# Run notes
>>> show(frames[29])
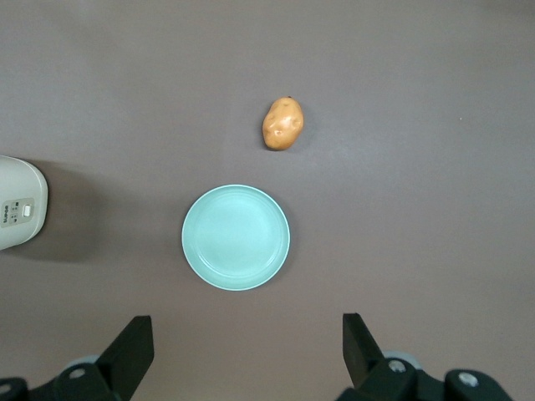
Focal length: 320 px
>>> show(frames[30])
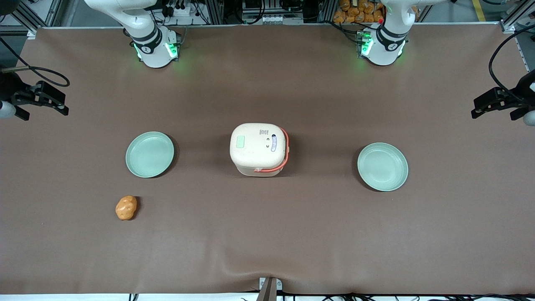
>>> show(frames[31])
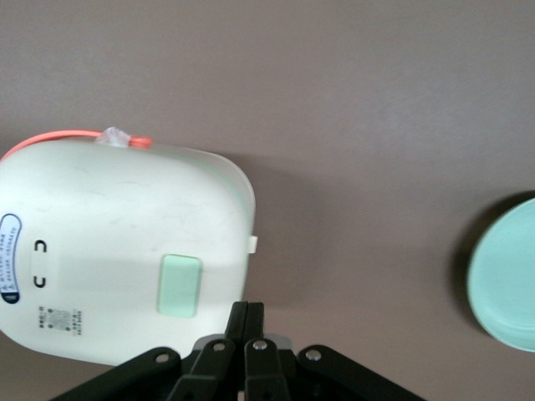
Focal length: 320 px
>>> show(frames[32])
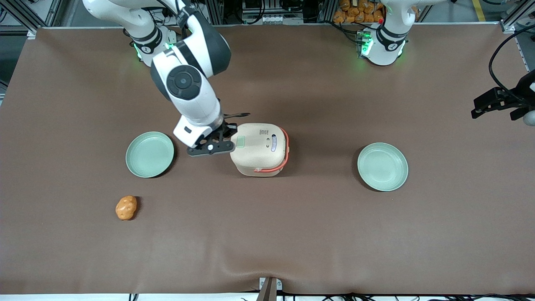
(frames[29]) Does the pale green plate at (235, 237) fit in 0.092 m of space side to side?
No

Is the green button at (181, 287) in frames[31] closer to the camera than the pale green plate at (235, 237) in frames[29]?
Yes

